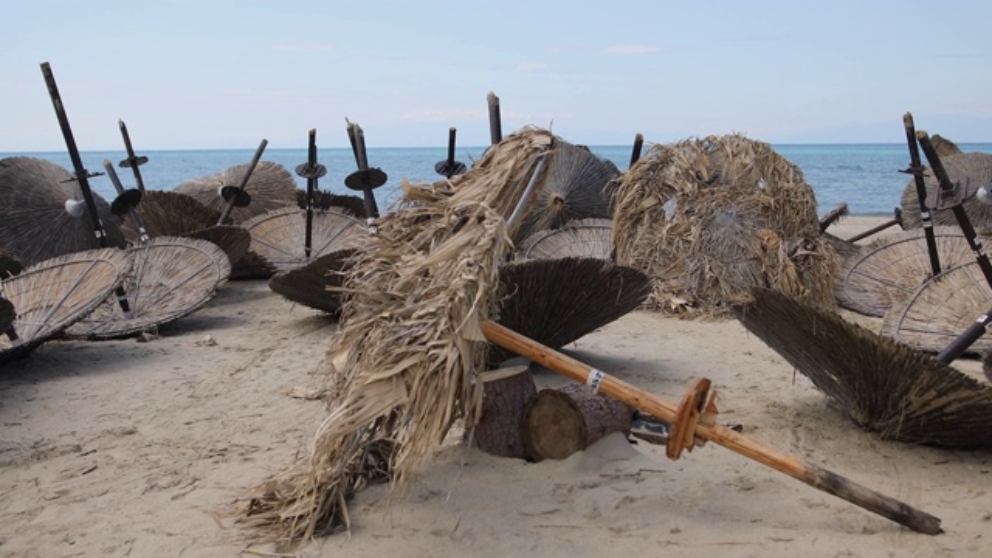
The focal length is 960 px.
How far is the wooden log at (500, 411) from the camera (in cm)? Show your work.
Endpoints: (512, 366), (500, 456)
Real size ≈ 36.0 cm
Apparent size = √((512 − 500)² + (456 − 366)²) = 91 px
Distance = focal length × real size ÷ apparent size = 960 × 36.0 ÷ 91 = 379.8 cm
